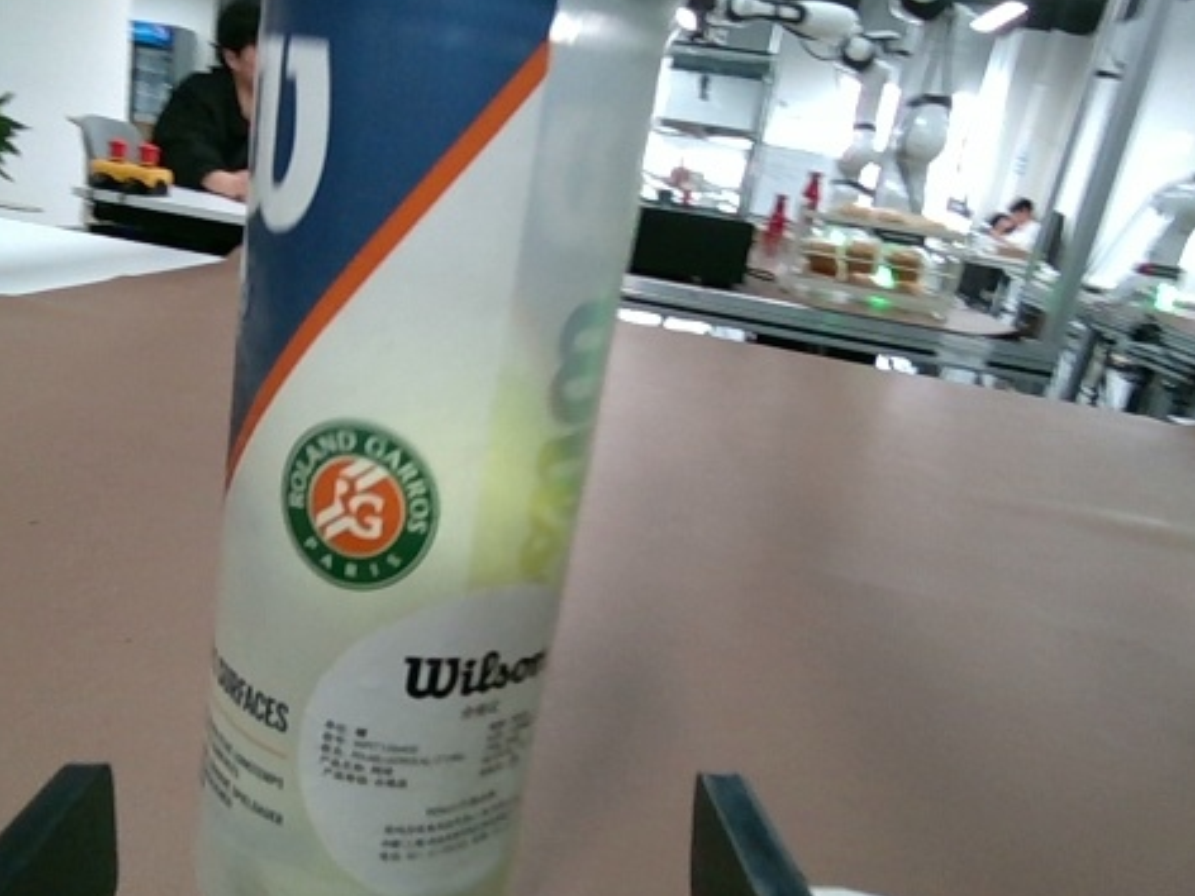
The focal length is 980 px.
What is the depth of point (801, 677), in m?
0.387
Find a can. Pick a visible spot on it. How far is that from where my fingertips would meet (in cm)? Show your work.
Where the fingertips would meet: at (404, 827), depth ≈ 16.4 cm
Can: at (454, 84), depth ≈ 14.5 cm
Forward = object depth - fingertip depth = 14.5 - 16.4 = -1.9 cm
Right of the fingertips ≈ 0.9 cm
Down from the fingertips ≈ -11.7 cm
Distance = √(forward² + right² + down²) = √((-1.9)² + 0.9² + (-11.7)²) = 11.9 cm
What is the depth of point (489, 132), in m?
0.148
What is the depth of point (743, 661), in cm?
39.4
